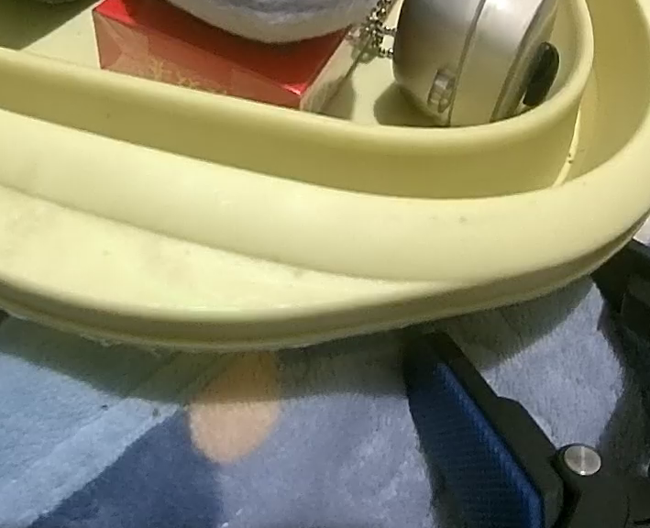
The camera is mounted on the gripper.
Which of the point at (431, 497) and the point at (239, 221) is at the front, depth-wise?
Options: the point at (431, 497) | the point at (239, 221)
the point at (239, 221)
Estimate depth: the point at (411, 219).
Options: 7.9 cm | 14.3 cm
7.9 cm
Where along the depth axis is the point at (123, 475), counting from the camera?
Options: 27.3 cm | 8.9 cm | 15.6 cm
8.9 cm
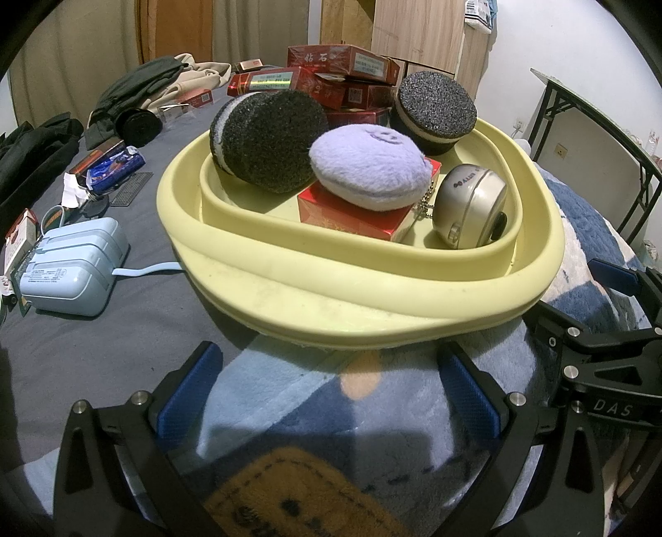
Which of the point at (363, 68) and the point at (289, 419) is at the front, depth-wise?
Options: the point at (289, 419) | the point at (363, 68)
the point at (289, 419)
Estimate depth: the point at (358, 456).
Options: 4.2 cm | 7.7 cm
7.7 cm
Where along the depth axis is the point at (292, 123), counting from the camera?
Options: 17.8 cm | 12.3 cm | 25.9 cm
12.3 cm
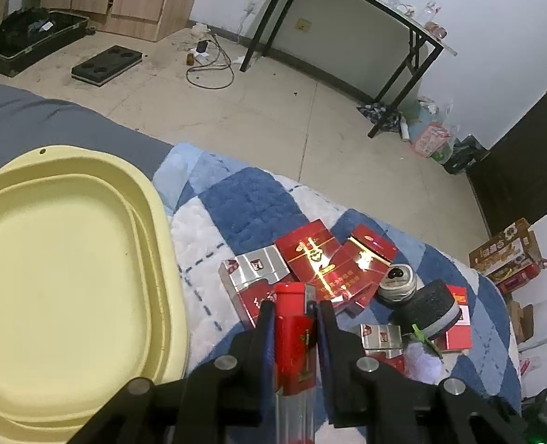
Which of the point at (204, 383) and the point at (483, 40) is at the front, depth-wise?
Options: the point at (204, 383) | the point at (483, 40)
the point at (204, 383)
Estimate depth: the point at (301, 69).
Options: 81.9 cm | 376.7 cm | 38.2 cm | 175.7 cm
175.7 cm
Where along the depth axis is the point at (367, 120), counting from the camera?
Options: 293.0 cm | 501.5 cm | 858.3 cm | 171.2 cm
171.2 cm
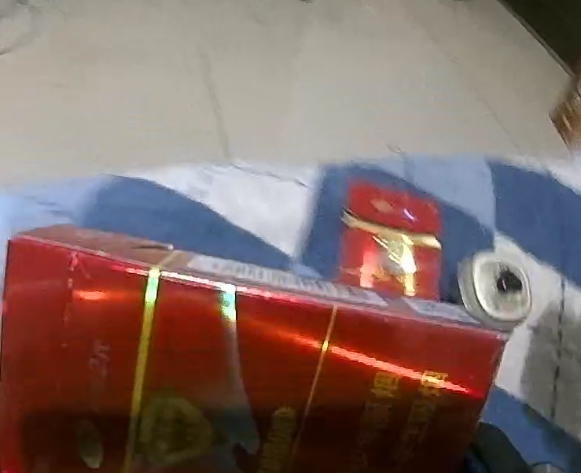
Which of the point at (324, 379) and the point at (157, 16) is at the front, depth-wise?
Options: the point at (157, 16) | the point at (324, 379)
the point at (324, 379)
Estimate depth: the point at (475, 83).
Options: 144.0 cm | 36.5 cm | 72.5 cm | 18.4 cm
144.0 cm
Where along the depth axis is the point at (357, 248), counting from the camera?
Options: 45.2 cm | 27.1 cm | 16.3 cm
27.1 cm
